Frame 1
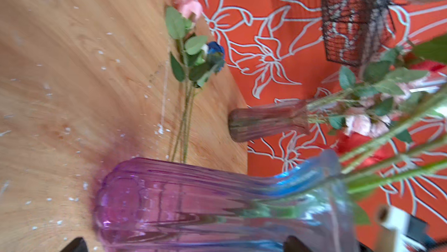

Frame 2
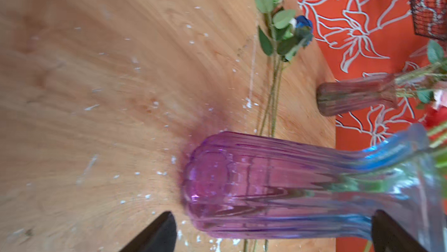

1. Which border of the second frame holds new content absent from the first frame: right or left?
left
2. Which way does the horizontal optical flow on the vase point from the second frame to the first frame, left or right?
left
